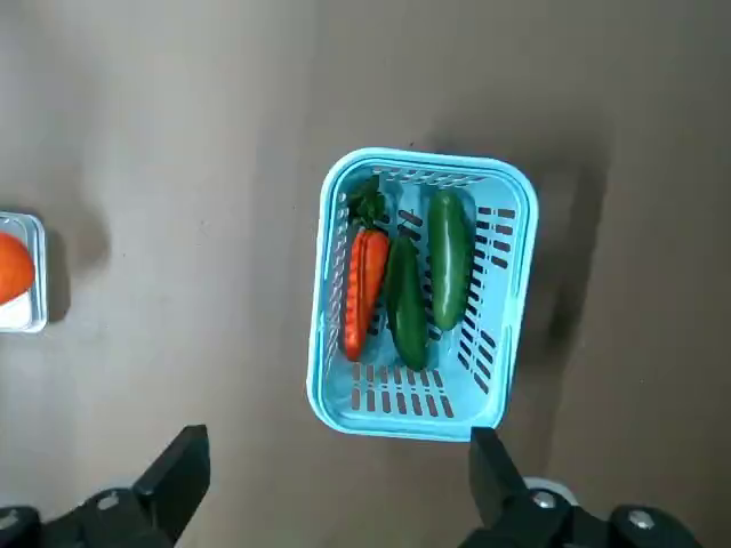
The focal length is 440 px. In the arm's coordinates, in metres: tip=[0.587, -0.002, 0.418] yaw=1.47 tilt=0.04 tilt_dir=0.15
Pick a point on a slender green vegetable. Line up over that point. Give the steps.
Slender green vegetable: pixel (450, 234)
Spot straight below the gripper: (357, 272)
Gap right in the image ≈ 0.109 m
Gap up in the image ≈ 0.043 m
Image right, in the arm's axes = (cos(yaw), sin(yaw)) = (cos(1.47), sin(1.47)) = (0.101, 0.995)
Image up, in the arm's axes = (-sin(yaw), cos(yaw)) = (-0.995, 0.101)
Move = gap right × image right + gap up × image up = 0.109 × (0.101, 0.995) + 0.043 × (-0.995, 0.101) = (-0.032, 0.113) m
New position = tip + move = (0.587, -0.002) + (-0.032, 0.113) = (0.555, 0.111) m
Length of the move = √((-0.032)² + 0.113²) = 0.117 m
Lined up already (within 0.02 m)? 0.117 ≥ 0.02, so no
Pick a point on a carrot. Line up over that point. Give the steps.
Carrot: pixel (369, 254)
Spot straight below the gripper: (357, 272)
Gap right in the image ≈ 0.015 m
Gap up in the image ≈ 0.022 m
Image right, in the arm's axes = (cos(yaw), sin(yaw)) = (cos(1.47), sin(1.47)) = (0.101, 0.995)
Image up, in the arm's axes = (-sin(yaw), cos(yaw)) = (-0.995, 0.101)
Move = gap right × image right + gap up × image up = 0.015 × (0.101, 0.995) + 0.022 × (-0.995, 0.101) = (-0.020, 0.017) m
New position = tip + move = (0.587, -0.002) + (-0.020, 0.017) = (0.567, 0.015) m
Length of the move = √((-0.020)² + 0.017²) = 0.026 m
Lined up already (within 0.02 m)? 0.026 ≥ 0.02, so no
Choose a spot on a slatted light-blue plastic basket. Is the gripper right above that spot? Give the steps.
Slatted light-blue plastic basket: pixel (374, 396)
Spot straight below the gripper: (357, 272)
Gap right in the image ≈ 0.017 m
Gap up in the image ≈ -0.130 m
Image right, in the arm's axes = (cos(yaw), sin(yaw)) = (cos(1.47), sin(1.47)) = (0.101, 0.995)
Image up, in the arm's axes = (-sin(yaw), cos(yaw)) = (-0.995, 0.101)
Move = gap right × image right + gap up × image up = 0.017 × (0.101, 0.995) + (-0.130) × (-0.995, 0.101) = (0.131, 0.004) m
New position = tip + move = (0.587, -0.002) + (0.131, 0.004) = (0.718, 0.002) m
Length of the move = √(0.131² + 0.004²) = 0.131 m
Lined up (within 0.02 m)? 0.131 ≥ 0.02, so no
